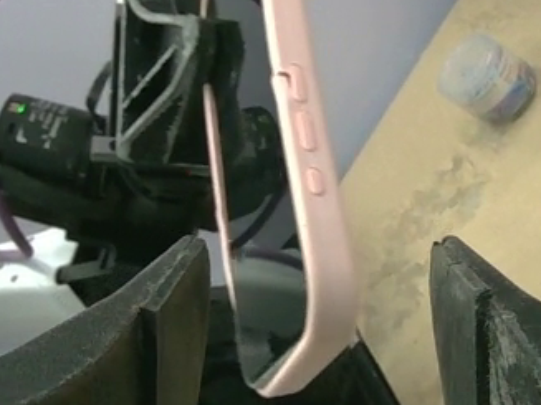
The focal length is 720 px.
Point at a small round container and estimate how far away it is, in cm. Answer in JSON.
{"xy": [487, 83], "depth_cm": 54.5}
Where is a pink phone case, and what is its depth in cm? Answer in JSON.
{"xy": [326, 250], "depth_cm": 15.8}
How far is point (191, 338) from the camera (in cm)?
12.3
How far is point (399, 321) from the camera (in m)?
0.576
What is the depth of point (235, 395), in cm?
50.6
